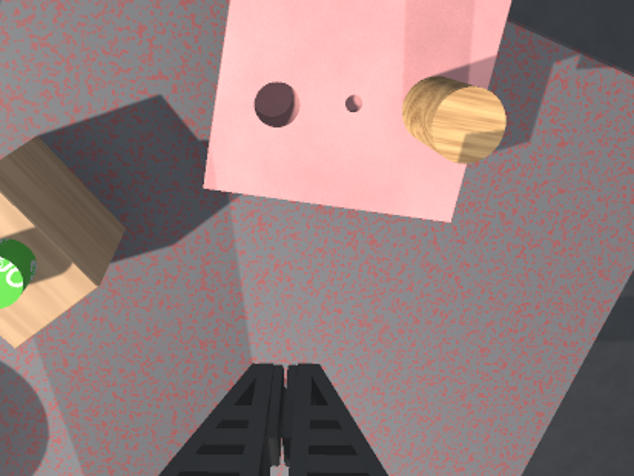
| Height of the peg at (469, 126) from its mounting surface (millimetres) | 33 |
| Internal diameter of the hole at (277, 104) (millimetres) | 17 |
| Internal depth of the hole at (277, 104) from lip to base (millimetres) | 24 |
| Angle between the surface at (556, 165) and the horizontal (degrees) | 0 |
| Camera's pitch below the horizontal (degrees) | 66 |
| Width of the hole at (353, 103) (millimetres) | 7 |
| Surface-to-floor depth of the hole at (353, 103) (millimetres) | 4 |
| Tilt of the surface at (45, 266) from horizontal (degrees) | 1 |
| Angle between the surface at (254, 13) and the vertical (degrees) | 90 |
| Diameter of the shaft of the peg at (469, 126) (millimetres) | 27 |
